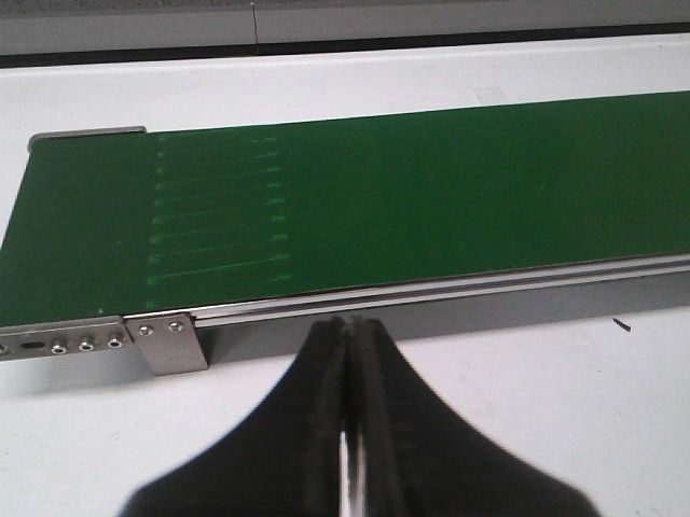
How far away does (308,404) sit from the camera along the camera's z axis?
77 millimetres

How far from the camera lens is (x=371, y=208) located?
0.346m

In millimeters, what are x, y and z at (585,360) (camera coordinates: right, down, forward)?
(163, 84, 363)

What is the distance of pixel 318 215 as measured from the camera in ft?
1.118

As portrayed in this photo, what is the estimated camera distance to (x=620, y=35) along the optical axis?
2.027 feet

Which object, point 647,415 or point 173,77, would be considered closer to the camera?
point 647,415

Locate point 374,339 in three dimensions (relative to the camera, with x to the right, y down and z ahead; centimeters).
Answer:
(0.5, 2.0, 10.1)

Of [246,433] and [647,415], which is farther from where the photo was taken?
[647,415]

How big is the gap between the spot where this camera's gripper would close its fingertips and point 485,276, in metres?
0.218

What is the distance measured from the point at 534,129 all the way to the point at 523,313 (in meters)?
0.137

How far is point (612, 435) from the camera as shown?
33.2cm

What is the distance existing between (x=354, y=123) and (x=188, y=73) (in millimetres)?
233

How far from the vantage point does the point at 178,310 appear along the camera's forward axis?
295 mm

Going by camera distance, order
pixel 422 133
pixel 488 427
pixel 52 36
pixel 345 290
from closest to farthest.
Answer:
1. pixel 345 290
2. pixel 488 427
3. pixel 422 133
4. pixel 52 36

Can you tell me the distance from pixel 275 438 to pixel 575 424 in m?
0.322

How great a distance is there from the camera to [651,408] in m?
0.343

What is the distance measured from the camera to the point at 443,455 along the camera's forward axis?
6.3cm

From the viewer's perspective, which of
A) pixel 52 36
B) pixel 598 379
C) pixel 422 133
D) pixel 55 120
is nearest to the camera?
pixel 598 379

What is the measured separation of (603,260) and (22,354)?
1.112 ft

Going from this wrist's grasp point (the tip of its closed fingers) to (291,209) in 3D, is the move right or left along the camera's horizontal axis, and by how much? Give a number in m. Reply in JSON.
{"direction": "left", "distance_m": 0.035}

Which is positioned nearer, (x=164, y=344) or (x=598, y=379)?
(x=164, y=344)

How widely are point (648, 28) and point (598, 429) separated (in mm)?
506

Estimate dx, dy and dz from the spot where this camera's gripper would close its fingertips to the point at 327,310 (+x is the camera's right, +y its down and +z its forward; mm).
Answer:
(-11, 11, 200)

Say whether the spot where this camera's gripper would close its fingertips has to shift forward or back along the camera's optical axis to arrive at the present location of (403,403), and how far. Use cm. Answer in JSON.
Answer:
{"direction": "back", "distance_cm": 3.9}

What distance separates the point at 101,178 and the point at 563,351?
1.091 ft

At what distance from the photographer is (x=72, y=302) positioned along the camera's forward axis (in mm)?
295

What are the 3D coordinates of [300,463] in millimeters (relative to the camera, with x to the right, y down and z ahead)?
(-5, 26, 61)
